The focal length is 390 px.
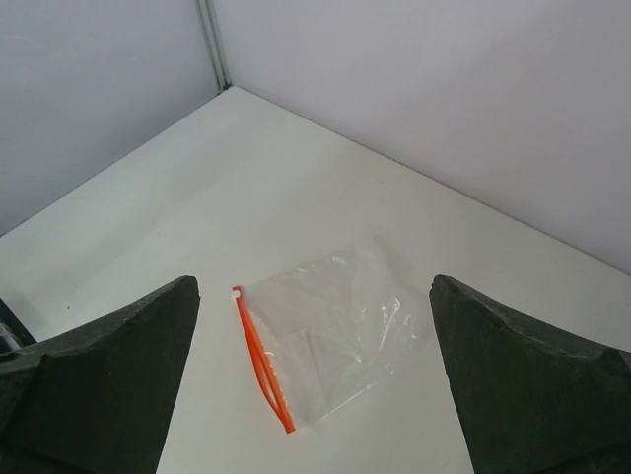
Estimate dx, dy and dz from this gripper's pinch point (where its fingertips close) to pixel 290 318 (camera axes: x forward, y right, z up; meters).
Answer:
(0.478, -0.044, -0.116)

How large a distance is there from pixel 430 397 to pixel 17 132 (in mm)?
887

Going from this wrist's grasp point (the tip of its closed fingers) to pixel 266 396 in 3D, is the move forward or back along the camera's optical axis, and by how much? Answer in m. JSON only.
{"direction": "forward", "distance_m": 0.404}

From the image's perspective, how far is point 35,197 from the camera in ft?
2.721

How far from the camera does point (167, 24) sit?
0.876m

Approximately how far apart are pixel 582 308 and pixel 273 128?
0.720 metres

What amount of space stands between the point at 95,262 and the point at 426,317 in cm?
59.8

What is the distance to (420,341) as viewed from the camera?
0.599m

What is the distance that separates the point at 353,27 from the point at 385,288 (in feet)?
1.569

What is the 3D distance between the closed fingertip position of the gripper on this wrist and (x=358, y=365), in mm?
467

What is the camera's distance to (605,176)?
0.591m

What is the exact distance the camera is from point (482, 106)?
2.115ft

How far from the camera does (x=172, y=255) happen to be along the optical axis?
711 millimetres

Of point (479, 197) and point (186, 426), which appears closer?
point (186, 426)

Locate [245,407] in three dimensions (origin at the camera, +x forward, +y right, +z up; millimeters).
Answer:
(549, -104, -244)

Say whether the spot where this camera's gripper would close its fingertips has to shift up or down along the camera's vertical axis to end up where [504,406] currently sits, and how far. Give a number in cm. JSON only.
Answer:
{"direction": "down", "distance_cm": 2.4}

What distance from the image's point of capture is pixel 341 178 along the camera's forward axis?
81.4cm

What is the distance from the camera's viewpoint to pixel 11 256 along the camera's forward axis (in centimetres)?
72.0

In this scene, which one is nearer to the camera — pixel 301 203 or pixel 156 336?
pixel 156 336

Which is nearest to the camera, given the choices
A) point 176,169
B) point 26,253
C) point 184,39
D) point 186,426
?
point 186,426

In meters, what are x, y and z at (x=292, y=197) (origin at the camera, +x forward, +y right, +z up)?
(0.787, -0.054, 0.081)

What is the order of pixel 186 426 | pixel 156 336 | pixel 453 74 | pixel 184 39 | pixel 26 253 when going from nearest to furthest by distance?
pixel 156 336, pixel 186 426, pixel 453 74, pixel 26 253, pixel 184 39

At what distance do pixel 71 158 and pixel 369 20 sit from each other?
69.6 cm

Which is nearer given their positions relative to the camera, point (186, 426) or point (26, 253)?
point (186, 426)

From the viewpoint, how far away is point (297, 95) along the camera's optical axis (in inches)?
36.16

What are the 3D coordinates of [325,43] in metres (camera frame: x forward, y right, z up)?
(0.768, 0.014, 0.386)

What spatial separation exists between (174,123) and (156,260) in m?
0.475
